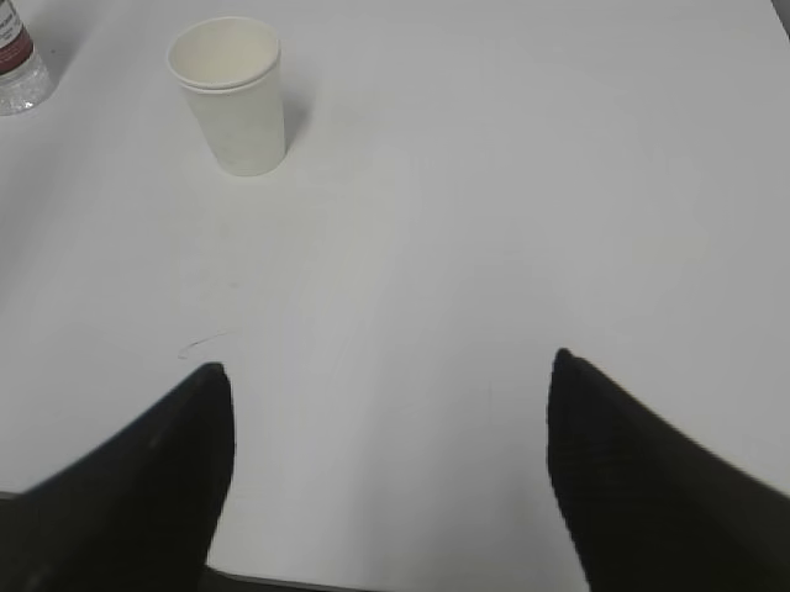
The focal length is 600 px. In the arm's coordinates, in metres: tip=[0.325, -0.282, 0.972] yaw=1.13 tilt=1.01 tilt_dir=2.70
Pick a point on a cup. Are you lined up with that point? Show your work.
Cup: pixel (224, 61)
Where the gripper would land, going straight down: (386, 560)
Error right in the picture ~ -0.109 m
Error up in the picture ~ 0.311 m
Picture right, in the arm's axes = (cos(yaw), sin(yaw)) = (cos(1.13), sin(1.13)) = (0.427, 0.904)
Picture up, in the arm's axes = (-sin(yaw), cos(yaw)) = (-0.904, 0.427)
Move = error right * picture right + error up * picture up = -0.109 * (0.427, 0.904) + 0.311 * (-0.904, 0.427) = (-0.328, 0.034) m
Target = tip + move = (0.325, -0.282) + (-0.328, 0.034) = (-0.003, -0.248) m
Length of the move = sqrt((-0.328)**2 + 0.034**2) = 0.330 m
Lined up (within 0.02 m)? 0.330 >= 0.02, so no
